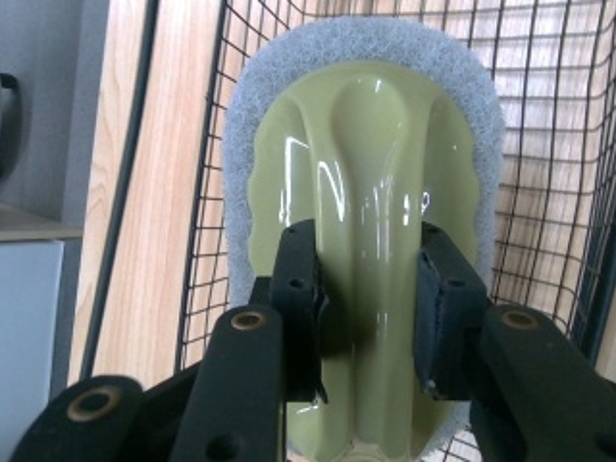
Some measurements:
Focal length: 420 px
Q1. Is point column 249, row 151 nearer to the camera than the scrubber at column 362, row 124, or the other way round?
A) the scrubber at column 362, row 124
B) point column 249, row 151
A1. A)

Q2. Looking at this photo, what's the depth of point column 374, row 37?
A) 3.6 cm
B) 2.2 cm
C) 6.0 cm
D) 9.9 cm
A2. D)

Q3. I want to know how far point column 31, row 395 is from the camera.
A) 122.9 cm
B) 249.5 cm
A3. A)

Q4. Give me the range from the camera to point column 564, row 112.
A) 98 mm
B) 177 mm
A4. B)

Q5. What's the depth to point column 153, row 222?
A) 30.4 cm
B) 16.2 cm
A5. A)

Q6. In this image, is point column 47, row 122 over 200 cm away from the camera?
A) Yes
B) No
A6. B)

